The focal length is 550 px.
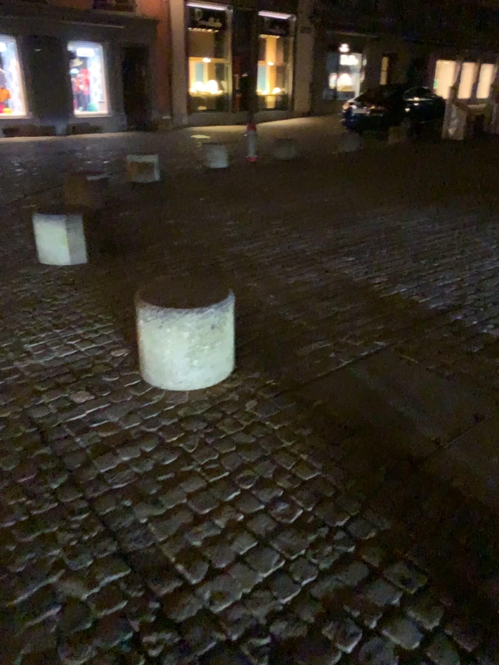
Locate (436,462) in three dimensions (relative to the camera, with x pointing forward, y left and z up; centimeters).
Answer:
(212, -73, -53)

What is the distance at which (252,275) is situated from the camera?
410 cm

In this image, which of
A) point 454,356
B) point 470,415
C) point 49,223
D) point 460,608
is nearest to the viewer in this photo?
point 460,608

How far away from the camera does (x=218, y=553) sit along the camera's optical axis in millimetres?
1726

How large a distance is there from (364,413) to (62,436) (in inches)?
51.5

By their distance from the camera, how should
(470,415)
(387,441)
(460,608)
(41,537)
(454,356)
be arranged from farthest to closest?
(454,356) > (470,415) > (387,441) > (41,537) > (460,608)

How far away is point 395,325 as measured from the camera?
3.30 m

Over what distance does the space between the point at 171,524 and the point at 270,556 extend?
0.35 meters

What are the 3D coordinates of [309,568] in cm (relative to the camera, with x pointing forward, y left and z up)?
(167, -19, -74)

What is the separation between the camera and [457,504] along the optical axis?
6.31 ft

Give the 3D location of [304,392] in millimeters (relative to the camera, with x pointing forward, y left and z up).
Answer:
(2604, -265, -320)

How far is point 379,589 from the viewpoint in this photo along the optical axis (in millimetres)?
1594

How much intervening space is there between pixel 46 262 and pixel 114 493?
2840 mm

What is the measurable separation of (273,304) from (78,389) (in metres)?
1.44

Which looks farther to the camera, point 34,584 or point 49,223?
point 49,223

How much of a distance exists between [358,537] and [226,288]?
228cm

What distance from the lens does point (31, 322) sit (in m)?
3.36

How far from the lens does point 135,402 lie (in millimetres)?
2523

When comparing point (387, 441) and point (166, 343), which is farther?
point (166, 343)

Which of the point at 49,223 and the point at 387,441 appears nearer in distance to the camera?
the point at 387,441

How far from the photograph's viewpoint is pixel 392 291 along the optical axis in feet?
12.5

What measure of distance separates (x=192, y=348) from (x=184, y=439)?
17.7 inches

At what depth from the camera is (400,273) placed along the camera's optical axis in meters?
4.18
